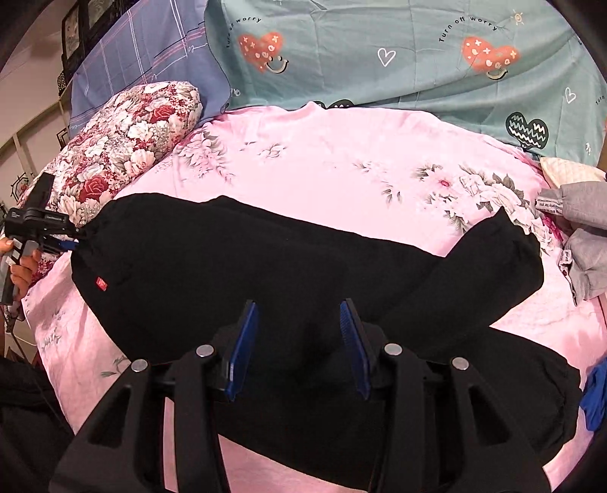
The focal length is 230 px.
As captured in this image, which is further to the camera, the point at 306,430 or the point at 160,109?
the point at 160,109

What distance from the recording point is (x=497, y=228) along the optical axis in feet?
0.774

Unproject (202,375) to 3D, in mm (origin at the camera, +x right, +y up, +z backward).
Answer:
(-33, -43, -65)

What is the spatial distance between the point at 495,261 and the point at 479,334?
0.330 ft

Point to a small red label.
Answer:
(101, 283)

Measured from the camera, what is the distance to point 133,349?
0.579ft

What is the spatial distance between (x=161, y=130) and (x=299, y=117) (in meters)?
0.376

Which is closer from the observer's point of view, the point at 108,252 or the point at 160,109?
the point at 108,252

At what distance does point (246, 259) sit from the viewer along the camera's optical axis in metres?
0.253

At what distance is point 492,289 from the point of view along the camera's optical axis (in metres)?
0.184

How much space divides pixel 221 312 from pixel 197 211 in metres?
0.172

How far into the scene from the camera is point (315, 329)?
19.0 cm

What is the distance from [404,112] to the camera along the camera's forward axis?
1.460 ft

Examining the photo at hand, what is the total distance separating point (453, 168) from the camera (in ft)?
1.115

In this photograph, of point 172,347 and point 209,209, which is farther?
point 209,209

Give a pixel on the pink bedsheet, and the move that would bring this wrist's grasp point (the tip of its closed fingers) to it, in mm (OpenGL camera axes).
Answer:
[323, 152], offset (39, 210, -274)

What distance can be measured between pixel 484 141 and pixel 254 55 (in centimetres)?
64.5

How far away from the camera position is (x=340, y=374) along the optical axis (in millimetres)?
160

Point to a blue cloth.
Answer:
(596, 394)

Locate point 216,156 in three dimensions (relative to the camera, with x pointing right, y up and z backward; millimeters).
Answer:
(-185, 197, -459)
